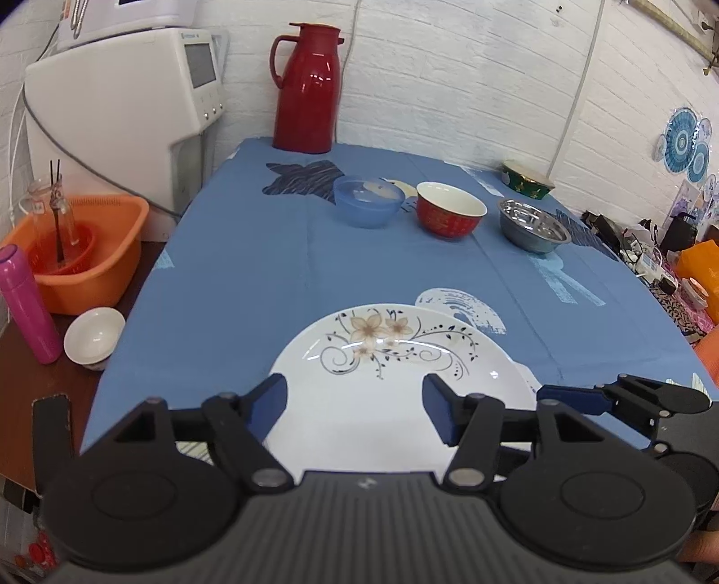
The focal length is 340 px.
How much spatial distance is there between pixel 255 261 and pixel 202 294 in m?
0.07

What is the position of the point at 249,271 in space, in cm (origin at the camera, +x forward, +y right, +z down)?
(33.9, -12.8, -2.9)

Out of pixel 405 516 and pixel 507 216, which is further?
pixel 507 216

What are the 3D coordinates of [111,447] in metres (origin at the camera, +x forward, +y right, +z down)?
(0.056, -0.062, 0.036)

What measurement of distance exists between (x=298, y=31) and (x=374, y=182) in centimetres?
48.3

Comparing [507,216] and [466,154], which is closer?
[507,216]

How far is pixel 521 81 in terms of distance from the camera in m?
0.72

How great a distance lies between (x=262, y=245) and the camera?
1.243 feet

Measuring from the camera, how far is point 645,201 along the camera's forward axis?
102.7 centimetres

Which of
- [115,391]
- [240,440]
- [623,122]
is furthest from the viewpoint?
[623,122]

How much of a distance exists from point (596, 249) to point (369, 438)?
27.73 inches

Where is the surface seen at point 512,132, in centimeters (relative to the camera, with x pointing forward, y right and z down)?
(82.3, 40.7, -48.0)

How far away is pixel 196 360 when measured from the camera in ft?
0.79

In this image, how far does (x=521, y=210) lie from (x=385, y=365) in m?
0.47

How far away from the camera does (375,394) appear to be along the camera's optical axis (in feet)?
0.78

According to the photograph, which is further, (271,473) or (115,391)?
(115,391)

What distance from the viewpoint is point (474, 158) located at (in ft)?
2.85

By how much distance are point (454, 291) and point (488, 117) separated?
675 mm

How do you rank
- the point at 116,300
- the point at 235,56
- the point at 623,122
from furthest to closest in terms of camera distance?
the point at 623,122, the point at 235,56, the point at 116,300

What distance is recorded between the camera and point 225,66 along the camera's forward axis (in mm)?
600

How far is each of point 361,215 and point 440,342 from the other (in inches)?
9.28

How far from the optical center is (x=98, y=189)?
1.661 ft

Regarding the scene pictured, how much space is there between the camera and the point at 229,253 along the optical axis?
354 mm
